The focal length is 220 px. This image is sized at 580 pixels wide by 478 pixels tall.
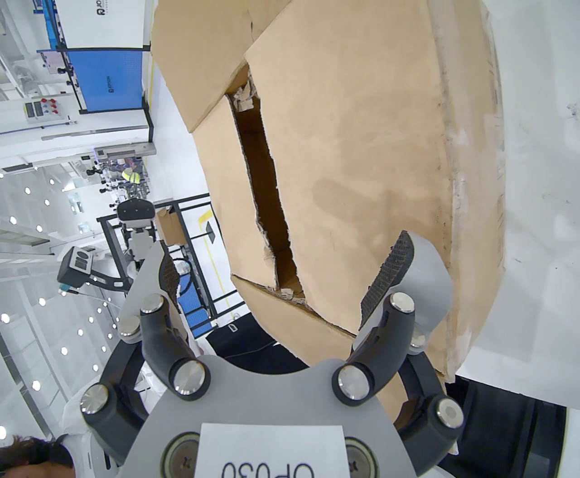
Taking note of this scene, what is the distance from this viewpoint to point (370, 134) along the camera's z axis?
11.5 cm

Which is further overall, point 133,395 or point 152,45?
point 152,45

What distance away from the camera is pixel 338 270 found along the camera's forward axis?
17.3 cm

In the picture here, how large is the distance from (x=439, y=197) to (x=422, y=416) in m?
0.088

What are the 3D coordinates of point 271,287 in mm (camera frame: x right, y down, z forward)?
(-9, 76, 285)

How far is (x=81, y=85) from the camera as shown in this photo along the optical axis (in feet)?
9.800

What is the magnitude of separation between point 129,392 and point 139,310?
2.7 centimetres

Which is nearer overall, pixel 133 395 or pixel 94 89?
pixel 133 395

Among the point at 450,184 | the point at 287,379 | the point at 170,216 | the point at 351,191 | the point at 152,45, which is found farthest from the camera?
the point at 170,216

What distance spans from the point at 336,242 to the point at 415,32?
0.405ft

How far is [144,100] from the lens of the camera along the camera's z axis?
3.740 meters

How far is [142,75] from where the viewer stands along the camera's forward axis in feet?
10.648

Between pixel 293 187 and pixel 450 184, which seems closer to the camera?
pixel 450 184

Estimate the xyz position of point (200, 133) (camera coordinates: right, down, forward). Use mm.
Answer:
(-103, -128, 290)

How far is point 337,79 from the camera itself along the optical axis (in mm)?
119

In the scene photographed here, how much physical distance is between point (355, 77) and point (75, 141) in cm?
480.4

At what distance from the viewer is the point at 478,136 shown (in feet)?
0.349

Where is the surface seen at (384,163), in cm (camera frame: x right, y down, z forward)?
(5.8, -3.5, 11.4)

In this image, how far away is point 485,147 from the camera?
11.4 centimetres

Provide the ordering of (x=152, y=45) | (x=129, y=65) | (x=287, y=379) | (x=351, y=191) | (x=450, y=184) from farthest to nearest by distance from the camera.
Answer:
(x=129, y=65) → (x=152, y=45) → (x=351, y=191) → (x=450, y=184) → (x=287, y=379)

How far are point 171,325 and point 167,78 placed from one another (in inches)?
12.35

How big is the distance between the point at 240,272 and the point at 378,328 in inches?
11.65

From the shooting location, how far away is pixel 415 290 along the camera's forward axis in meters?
0.073
